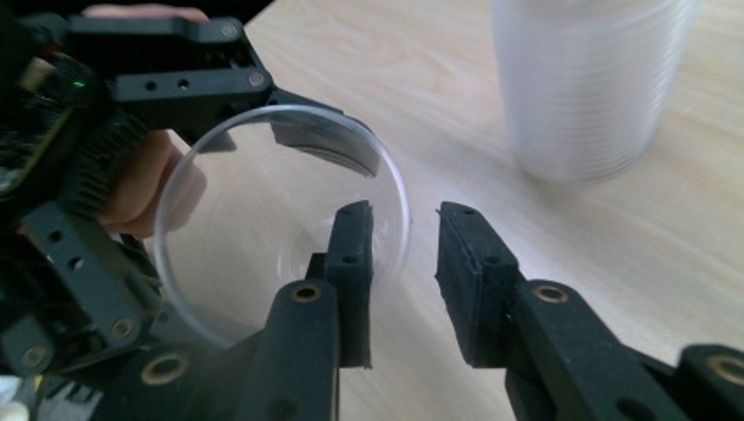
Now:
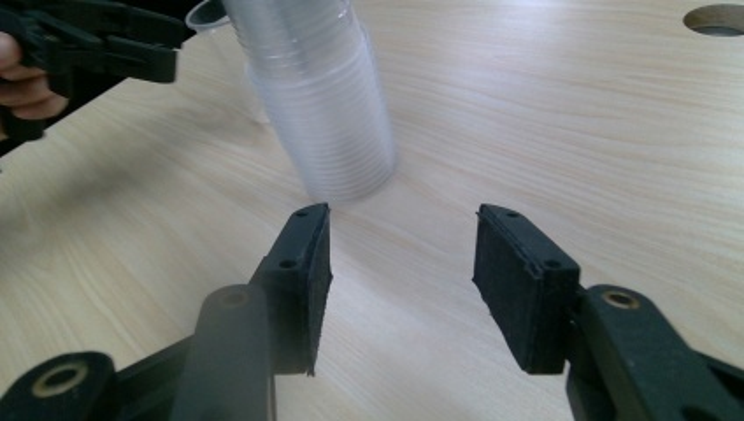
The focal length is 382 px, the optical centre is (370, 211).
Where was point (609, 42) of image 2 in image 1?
out of view
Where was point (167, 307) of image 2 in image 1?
hidden
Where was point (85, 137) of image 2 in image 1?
hidden
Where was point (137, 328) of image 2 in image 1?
hidden
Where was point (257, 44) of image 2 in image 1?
out of view
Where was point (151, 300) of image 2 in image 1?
hidden
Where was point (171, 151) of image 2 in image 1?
[334, 92]
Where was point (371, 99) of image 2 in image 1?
[675, 45]
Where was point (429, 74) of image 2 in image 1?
out of view
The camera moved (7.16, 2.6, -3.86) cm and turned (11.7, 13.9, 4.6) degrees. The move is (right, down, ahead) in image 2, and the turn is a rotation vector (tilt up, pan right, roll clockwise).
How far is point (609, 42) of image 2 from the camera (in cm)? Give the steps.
Same point in image 1: out of view, so can't triangulate
Estimated depth: about 29.8 cm
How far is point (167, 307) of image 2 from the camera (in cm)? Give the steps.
Same point in image 1: hidden, so can't triangulate
Estimated depth: about 23.2 cm
